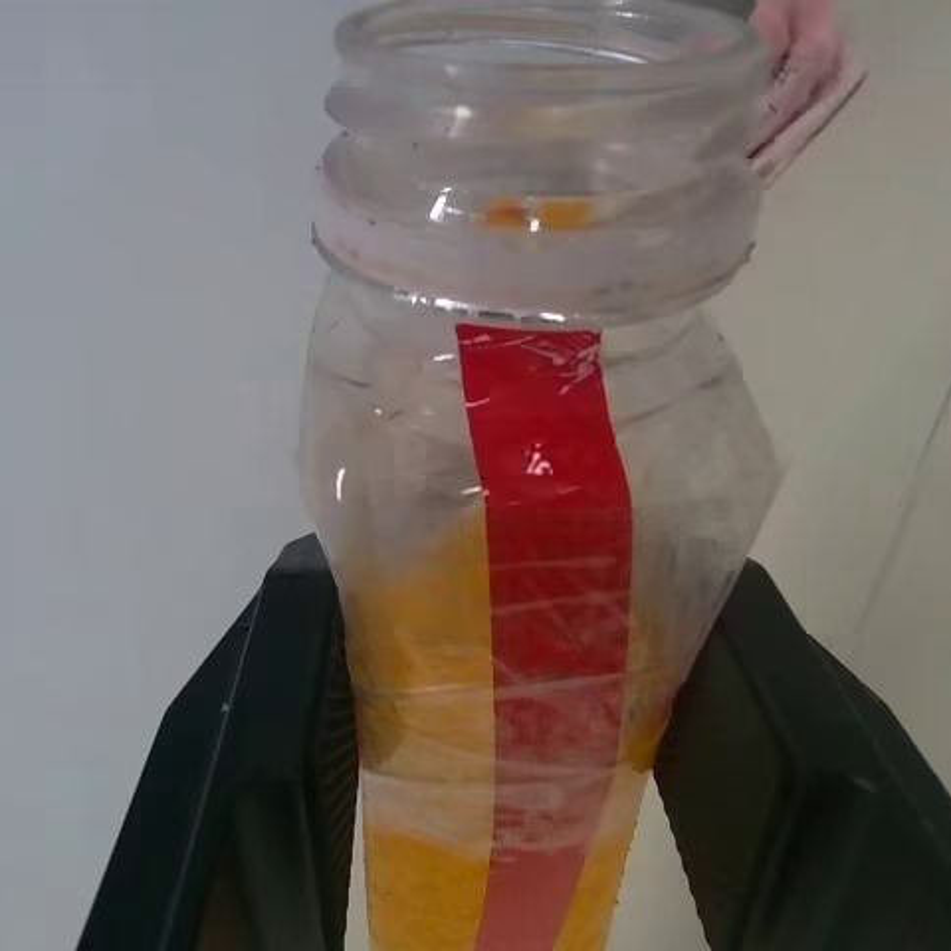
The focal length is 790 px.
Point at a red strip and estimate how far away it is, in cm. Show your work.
Location: (551, 466)
Opposite edges: (492, 638), (626, 634)
Apparent span = √((626 − 492)² + (638 − 634)²) = 134 px
Actual span ≈ 1.1 cm
Distance from the camera = focal length × actual span / apparent span = 790 × 1.1 / 134 = 6.5 cm
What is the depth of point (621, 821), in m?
0.08
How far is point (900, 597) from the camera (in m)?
0.27
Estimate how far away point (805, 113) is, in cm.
50.0
